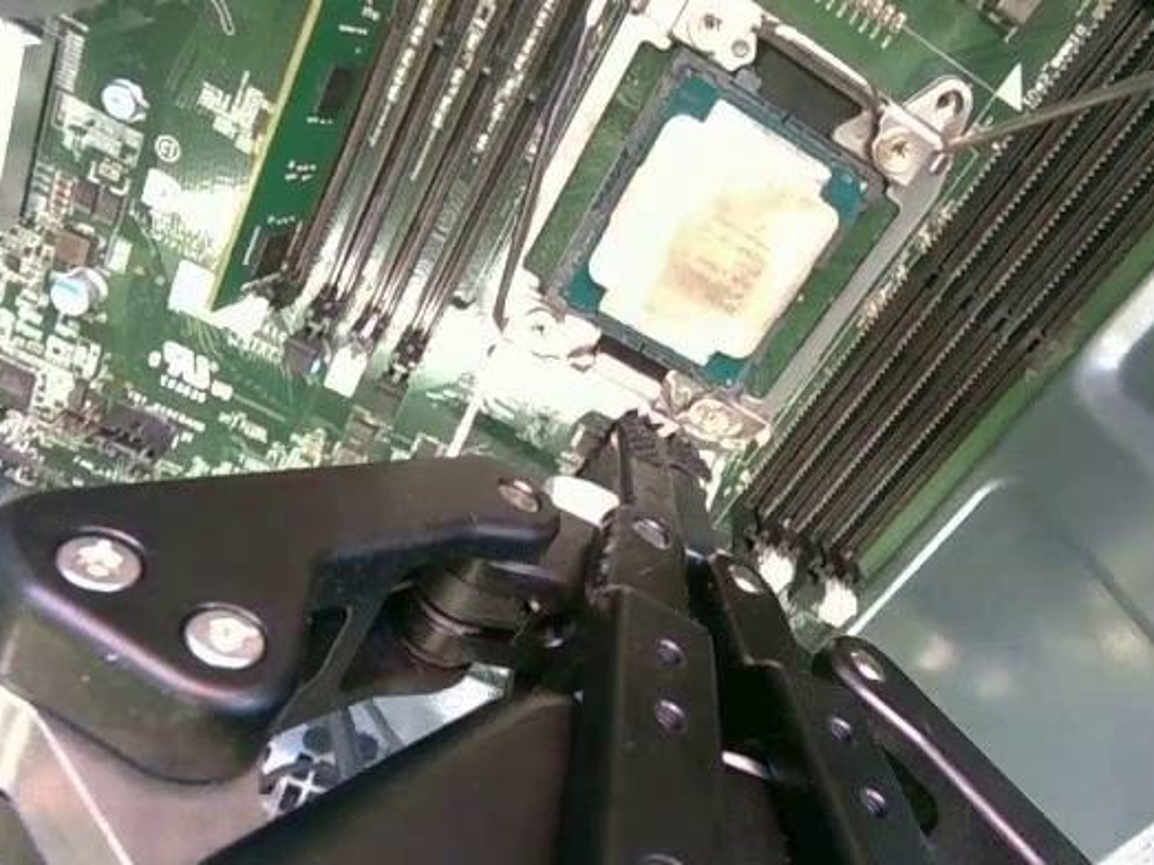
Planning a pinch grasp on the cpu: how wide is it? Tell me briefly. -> Best guess: 0.044 meters.
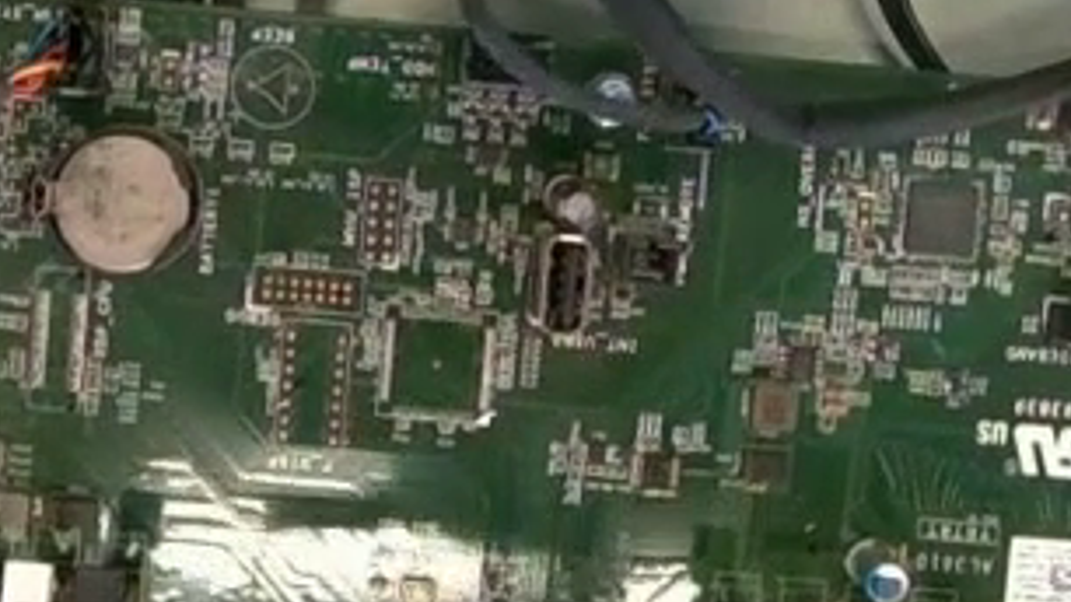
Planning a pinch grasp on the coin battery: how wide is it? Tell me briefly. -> Best guess: 0.020 meters.
